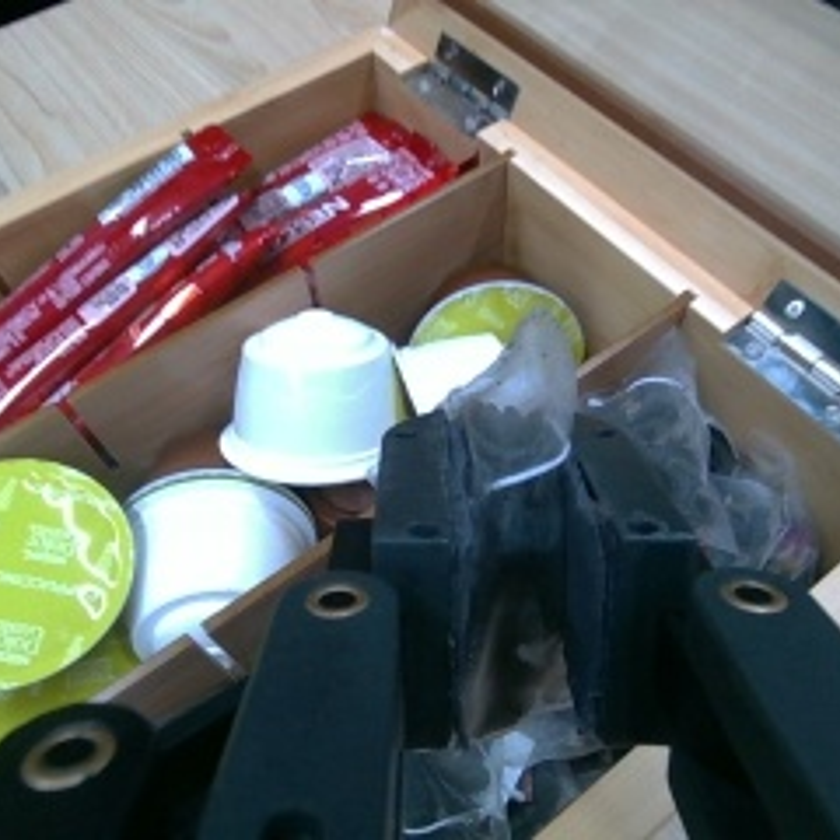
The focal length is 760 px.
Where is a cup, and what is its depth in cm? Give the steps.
Location: (316, 397)
Edges: (297, 483), (337, 316)
Span in pixels = sqrt((337 - 297)^2 + (483 - 316)^2) = 172 px
True span ≈ 4.3 cm
Distance from the camera = focal length * true span / span in pixels = 760 * 4.3 / 172 = 19.0 cm
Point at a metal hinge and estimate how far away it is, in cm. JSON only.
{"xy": [792, 341], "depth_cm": 18.1}
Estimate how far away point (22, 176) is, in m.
0.333
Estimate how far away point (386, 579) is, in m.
0.077
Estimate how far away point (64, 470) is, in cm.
17.9
